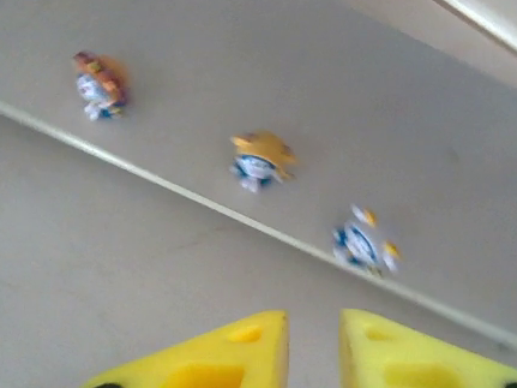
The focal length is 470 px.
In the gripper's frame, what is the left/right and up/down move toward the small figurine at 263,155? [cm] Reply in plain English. Move 2.9 cm left and 4.9 cm down.
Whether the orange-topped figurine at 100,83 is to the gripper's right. No
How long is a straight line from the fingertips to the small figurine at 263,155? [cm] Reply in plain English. Close to 19.2 cm.
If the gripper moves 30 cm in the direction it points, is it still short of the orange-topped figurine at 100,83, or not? No
